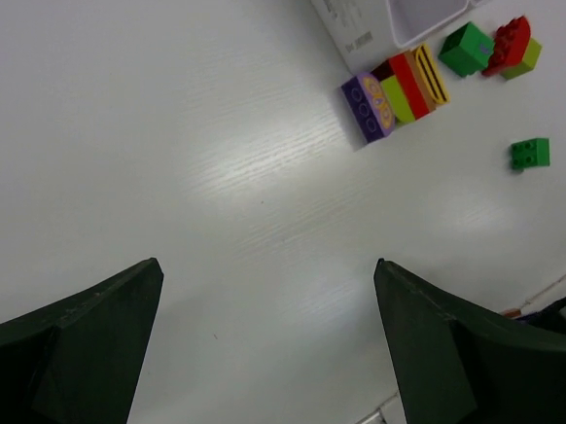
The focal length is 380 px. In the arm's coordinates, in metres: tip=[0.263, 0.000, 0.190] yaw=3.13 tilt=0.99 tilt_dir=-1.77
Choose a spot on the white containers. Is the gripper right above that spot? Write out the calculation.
White containers: pixel (356, 23)
Going straight down, the gripper lands at: (214, 263)
Gap right in the image ≈ 0.115 m
Gap up in the image ≈ 0.205 m
Image right, in the arm's axes = (cos(yaw), sin(yaw)) = (cos(3.13), sin(3.13)) = (-1.000, 0.012)
Image up, in the arm's axes = (-sin(yaw), cos(yaw)) = (-0.012, -1.000)
Move = gap right · image right + gap up · image up = 0.115 · (-1.000, 0.012) + 0.205 · (-0.012, -1.000) = (-0.117, -0.204) m
New position = tip + move = (0.263, 0.000) + (-0.117, -0.204) = (0.146, -0.204) m
Distance to move = √((-0.117)² + (-0.204)²) = 0.235 m
Lined up (within 0.02 m)? 0.235 ≥ 0.02, so no
